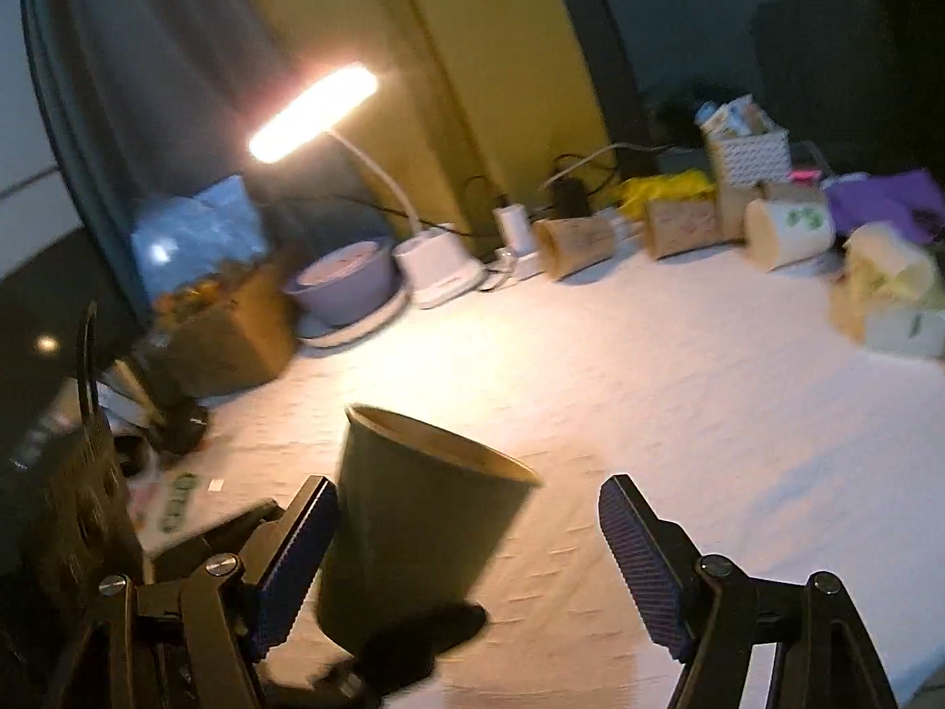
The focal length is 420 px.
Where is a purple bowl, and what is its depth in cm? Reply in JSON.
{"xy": [351, 282], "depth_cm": 51.2}
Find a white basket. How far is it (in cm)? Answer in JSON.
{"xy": [748, 159], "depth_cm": 37.1}
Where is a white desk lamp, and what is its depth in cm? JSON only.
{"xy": [434, 260], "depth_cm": 56.3}
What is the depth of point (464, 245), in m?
0.581
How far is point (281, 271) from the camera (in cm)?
57.4
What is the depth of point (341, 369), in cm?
49.3
